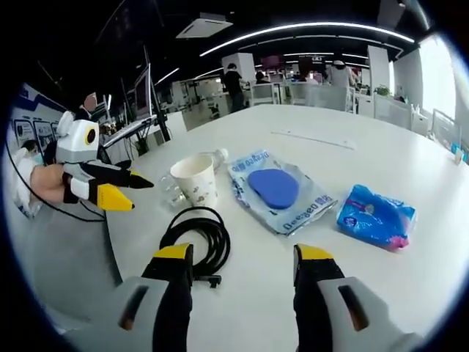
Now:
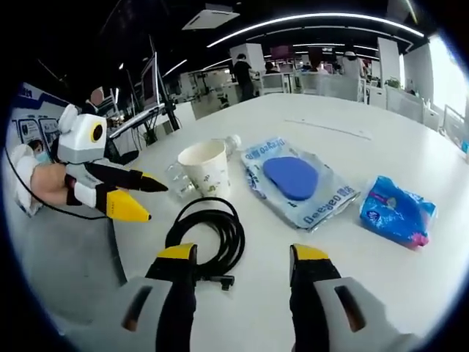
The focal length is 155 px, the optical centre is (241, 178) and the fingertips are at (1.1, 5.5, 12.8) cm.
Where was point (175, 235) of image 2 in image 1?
[168, 241]
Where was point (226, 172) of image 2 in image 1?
[213, 184]
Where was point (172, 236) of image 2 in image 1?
[165, 242]
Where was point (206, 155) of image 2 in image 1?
[195, 168]
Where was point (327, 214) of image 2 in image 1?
[304, 221]
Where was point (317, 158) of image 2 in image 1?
[299, 170]
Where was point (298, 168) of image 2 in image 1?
[280, 179]
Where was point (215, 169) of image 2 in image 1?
[203, 181]
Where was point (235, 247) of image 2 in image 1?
[221, 251]
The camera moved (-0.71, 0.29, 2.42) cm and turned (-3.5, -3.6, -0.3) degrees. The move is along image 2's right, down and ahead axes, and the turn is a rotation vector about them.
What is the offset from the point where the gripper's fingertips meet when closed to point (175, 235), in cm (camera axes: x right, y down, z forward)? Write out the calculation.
In image 1: (168, 241)
Lens distortion: too large to triangulate
Depth by eye ≈ 18.6 cm
Right of the camera ≈ -9.0 cm
Down from the camera ≈ 7.8 cm
Offset = (right, down, depth) − fingertips = (-9.0, 7.8, 18.6) − (1.1, 5.5, 12.8) = (-10.1, 2.3, 5.8) cm
Is that point where the fingertips would close? no
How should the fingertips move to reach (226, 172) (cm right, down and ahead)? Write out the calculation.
In image 1: (213, 184)
Lens distortion: small
Without the rotation = (213, 184) rotated by (3.5, 3.6, 0.3) degrees = (223, 174)
Parallax in x = 223 − 226 = -3 px, too small to triangulate
Depth by eye ≈ 21.6 cm
Right of the camera = (x − centre x) × depth / focal length = (226 − 241) × 21.6 / 155 = -2.1 cm
Down from the camera = (y − centre y) × depth / focal length = (172 − 178) × 21.6 / 155 = -0.8 cm
Offset = (right, down, depth) − fingertips = (-2.1, -0.8, 21.6) − (1.1, 5.5, 12.8) = (-3.2, -6.3, 8.8) cm
Is that point where the fingertips would close? no
